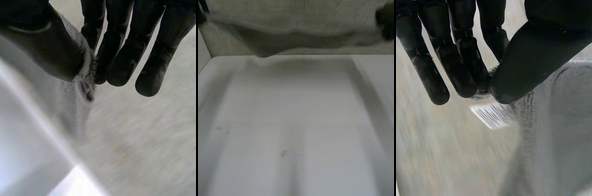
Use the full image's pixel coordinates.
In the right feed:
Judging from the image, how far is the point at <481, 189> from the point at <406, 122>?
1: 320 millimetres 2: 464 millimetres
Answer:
1
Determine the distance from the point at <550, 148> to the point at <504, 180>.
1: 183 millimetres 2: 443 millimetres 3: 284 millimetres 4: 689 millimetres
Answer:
1
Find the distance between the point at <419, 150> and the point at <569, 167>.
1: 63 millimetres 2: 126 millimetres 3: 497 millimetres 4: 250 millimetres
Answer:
3
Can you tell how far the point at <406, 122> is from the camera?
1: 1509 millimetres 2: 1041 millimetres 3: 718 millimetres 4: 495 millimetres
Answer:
4
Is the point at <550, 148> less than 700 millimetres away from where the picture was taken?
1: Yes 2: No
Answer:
1
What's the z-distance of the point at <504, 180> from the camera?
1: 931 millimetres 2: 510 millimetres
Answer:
2
